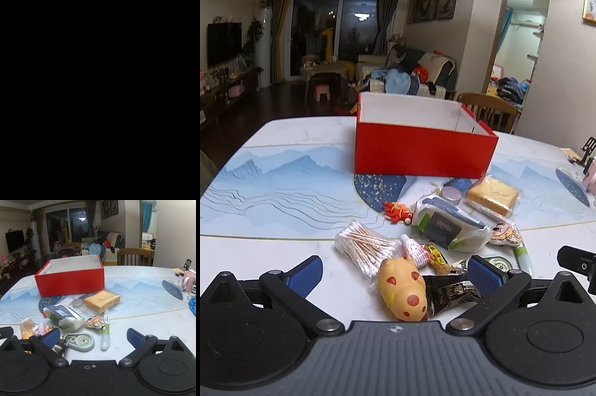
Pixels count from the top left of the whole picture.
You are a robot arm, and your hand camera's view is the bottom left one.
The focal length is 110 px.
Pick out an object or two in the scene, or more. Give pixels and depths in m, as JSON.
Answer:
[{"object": "wooden chair", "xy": [134, 257], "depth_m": 1.237}, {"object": "green-and-white tube", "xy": [106, 329], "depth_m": 0.288}, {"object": "open red box", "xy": [71, 283], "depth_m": 0.424}, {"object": "correction tape", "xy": [80, 342], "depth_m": 0.262}]

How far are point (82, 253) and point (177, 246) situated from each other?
155.7 cm

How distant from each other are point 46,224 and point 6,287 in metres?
3.305

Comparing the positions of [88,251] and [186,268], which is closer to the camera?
[186,268]

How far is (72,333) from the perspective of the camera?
0.282 meters

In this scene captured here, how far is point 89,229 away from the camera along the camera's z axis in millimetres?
4140

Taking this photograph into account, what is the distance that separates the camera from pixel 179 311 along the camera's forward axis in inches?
13.90

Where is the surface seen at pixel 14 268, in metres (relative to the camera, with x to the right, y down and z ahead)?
(-2.339, -0.870, 2.422)

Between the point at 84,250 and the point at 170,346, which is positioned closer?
the point at 170,346

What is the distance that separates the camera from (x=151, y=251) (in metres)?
2.980

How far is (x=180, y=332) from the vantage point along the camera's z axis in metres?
0.275

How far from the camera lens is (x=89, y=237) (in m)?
4.143

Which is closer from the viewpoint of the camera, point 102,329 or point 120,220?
point 102,329

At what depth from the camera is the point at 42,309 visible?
0.391 m

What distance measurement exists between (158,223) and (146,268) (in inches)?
27.61

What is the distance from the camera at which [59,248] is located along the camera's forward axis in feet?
10.370

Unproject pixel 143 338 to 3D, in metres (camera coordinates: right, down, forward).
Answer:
(0.041, 0.036, 0.091)

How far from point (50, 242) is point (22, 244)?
134.2cm
